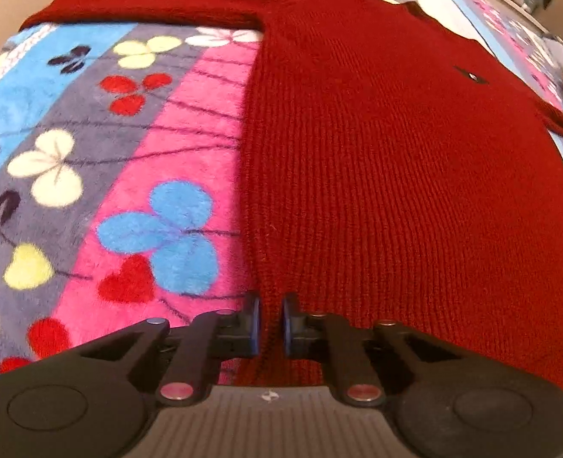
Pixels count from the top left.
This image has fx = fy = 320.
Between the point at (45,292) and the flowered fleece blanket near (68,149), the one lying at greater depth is the flowered fleece blanket near (68,149).
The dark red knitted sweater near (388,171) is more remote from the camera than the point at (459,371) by 7 inches.
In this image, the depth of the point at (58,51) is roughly 9 inches.
